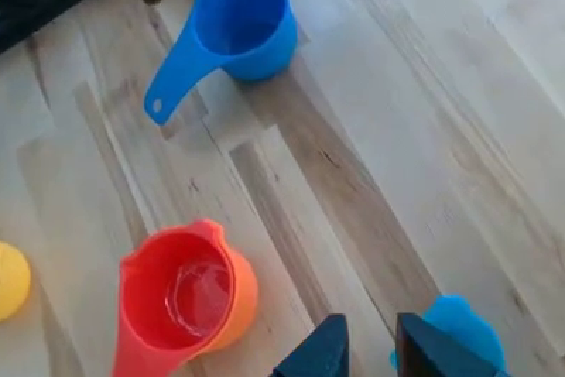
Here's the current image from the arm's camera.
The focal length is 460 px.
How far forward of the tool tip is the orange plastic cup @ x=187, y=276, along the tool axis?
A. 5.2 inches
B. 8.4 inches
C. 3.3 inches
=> B. 8.4 inches
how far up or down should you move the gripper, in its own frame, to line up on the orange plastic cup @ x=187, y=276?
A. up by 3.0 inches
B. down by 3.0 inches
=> B. down by 3.0 inches
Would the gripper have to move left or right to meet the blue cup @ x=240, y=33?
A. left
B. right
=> A. left
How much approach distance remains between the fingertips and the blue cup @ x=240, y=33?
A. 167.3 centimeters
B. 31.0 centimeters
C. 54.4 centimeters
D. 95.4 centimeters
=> B. 31.0 centimeters
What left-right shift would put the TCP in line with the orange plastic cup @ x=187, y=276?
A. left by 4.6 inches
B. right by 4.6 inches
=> A. left by 4.6 inches
